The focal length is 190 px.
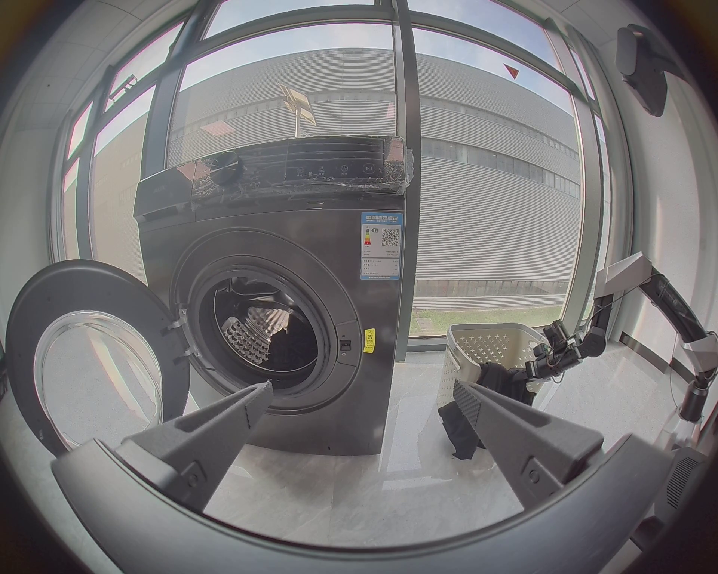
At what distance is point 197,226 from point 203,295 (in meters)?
0.14

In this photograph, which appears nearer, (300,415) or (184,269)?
(184,269)

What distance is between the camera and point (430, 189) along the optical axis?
2.705 ft

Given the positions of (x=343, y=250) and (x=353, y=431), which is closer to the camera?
(x=343, y=250)

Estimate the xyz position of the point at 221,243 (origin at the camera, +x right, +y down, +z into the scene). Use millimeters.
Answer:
(-250, -78, 304)

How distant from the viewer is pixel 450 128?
720 mm

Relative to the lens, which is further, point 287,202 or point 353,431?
point 353,431

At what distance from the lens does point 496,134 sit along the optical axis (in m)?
0.72

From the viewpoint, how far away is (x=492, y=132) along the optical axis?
0.72 meters

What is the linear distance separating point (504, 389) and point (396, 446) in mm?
402

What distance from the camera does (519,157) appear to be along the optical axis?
0.76 metres

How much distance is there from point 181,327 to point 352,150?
1.705 feet

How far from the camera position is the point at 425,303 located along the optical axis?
1.03 meters

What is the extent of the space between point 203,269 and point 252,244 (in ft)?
0.42

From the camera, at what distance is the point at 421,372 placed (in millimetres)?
916

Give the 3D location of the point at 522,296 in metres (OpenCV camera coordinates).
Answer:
(1.084, 0.070, 1.045)

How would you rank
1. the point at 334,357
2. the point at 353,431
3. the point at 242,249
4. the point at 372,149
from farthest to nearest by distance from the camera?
the point at 353,431
the point at 334,357
the point at 242,249
the point at 372,149

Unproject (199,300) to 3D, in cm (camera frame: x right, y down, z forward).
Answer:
(-33.5, 2.9, 33.9)

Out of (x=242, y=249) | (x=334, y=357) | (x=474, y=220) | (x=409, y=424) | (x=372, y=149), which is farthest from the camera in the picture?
(x=474, y=220)

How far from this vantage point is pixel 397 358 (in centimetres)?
100.0

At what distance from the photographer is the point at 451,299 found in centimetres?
103.1

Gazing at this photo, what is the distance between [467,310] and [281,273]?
1.08 m

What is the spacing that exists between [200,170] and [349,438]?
0.73m
